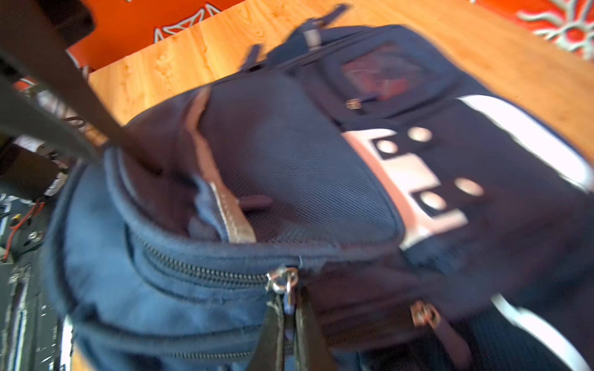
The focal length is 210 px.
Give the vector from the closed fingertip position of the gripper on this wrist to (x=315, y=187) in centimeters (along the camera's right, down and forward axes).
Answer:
(1.8, -4.5, 4.5)

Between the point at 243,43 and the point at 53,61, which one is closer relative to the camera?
the point at 53,61

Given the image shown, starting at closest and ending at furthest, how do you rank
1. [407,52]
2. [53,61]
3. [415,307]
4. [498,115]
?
1. [53,61]
2. [415,307]
3. [498,115]
4. [407,52]

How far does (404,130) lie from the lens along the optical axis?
0.197 metres

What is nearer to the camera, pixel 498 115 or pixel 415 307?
pixel 415 307

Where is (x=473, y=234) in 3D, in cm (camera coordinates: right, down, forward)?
(12.2, 3.5, 13.8)

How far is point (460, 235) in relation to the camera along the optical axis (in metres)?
0.137

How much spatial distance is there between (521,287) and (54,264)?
0.251m

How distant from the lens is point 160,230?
0.071 metres

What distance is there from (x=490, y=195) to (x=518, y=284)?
57 mm

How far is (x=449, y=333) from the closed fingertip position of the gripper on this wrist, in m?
0.102

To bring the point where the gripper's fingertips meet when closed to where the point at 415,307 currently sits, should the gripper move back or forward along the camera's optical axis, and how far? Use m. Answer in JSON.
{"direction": "forward", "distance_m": 0.025}

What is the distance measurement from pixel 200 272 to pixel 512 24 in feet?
1.720

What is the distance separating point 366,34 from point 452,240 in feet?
0.912

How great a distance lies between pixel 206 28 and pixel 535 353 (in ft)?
2.099

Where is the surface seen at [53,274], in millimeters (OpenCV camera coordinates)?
(-97, 37, 85)

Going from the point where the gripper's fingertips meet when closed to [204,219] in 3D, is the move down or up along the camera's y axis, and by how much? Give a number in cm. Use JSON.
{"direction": "up", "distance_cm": 3.5}

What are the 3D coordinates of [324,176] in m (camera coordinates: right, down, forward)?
(0.024, -0.001, 0.146)

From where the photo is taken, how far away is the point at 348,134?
198 mm

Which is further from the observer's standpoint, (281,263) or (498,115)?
(498,115)

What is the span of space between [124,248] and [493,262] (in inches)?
8.14

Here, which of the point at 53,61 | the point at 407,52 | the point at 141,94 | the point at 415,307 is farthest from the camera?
the point at 141,94

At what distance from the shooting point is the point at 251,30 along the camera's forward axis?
1.439 ft

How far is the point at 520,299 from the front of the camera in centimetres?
13.1

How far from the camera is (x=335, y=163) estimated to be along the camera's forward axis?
154mm

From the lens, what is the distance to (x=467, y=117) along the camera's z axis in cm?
20.5

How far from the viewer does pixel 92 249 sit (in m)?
0.091
